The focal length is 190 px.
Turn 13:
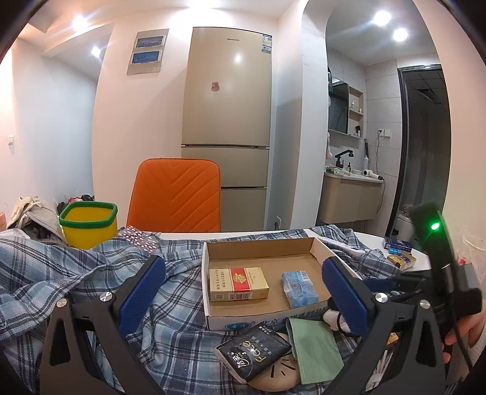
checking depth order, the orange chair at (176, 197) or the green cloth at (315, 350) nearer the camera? The green cloth sits closer.
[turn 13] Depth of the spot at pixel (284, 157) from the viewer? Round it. Roughly 57 in from the viewpoint.
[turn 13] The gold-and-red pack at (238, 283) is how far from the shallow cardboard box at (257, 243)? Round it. It's about 5 in.
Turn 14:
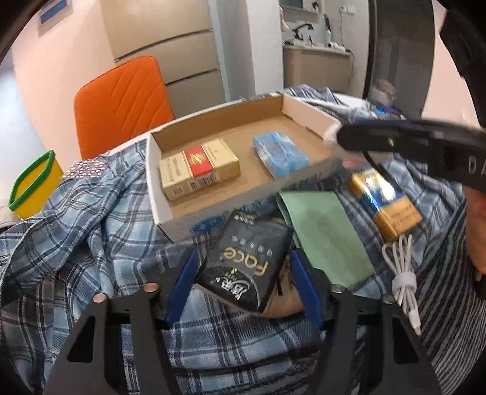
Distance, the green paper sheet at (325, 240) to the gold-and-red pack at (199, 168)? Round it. 6 in
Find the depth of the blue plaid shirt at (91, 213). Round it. It's 7 in away.
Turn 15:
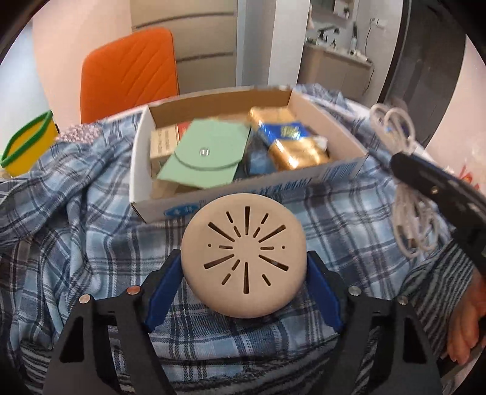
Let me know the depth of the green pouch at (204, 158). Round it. Maybe 7 in.
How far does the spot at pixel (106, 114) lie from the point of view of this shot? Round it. The camera is 17 in from the spot at pixel (106, 114).
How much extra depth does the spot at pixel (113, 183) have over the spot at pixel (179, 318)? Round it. Depth difference is 3 in.
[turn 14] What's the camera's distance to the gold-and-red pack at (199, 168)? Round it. 8 in from the camera.
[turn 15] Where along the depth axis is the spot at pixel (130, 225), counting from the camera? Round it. That's 6 in.
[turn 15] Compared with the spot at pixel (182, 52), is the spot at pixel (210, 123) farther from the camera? no
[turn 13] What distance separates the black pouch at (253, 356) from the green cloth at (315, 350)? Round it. Estimated: 3 in.
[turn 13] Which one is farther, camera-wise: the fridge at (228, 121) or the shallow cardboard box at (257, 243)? Probably the fridge.
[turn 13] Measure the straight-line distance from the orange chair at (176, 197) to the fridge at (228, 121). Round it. They're about 23 in apart.
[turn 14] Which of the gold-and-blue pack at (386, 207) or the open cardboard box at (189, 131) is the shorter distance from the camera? Pretty sure it's the gold-and-blue pack.
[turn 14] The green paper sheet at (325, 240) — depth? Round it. That's 5 in.
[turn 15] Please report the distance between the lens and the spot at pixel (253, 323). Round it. The spot at pixel (253, 323) sits about 4 in away.
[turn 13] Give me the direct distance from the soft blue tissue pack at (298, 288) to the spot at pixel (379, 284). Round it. Close to 5 in.
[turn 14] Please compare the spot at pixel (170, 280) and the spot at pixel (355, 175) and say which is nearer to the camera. The spot at pixel (170, 280) is the nearer one.
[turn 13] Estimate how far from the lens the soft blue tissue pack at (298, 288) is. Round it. The soft blue tissue pack at (298, 288) sits about 10 in away.
